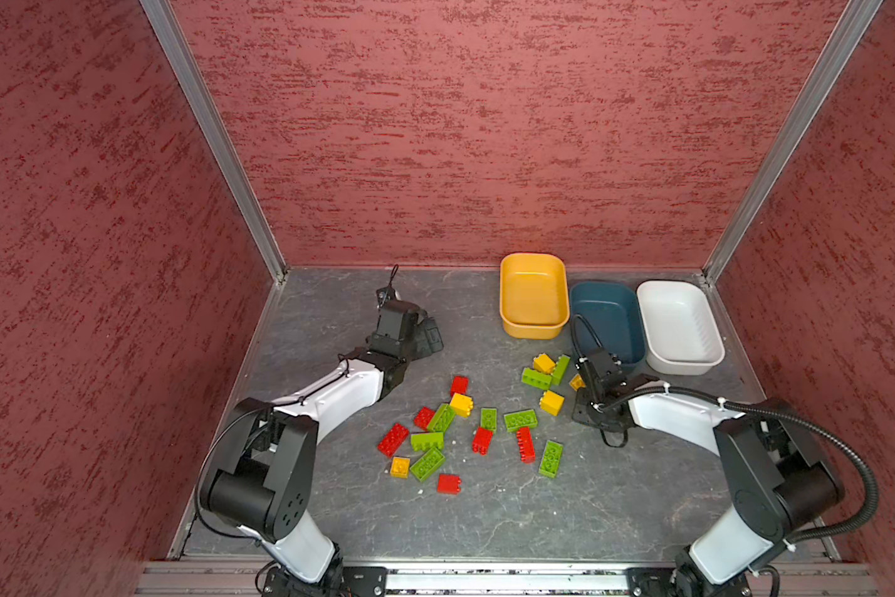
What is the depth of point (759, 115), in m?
0.945
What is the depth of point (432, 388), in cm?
100.7
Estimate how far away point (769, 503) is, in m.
0.467
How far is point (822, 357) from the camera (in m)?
0.884
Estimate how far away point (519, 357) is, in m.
1.064
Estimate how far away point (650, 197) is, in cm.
109.3
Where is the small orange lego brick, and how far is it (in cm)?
(400, 468), 88.4 cm
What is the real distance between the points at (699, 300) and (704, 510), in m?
0.495
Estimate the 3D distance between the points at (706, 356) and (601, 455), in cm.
37.4
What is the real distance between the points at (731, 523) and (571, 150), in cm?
75.5
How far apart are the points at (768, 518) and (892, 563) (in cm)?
48.6
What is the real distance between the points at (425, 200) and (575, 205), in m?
0.363
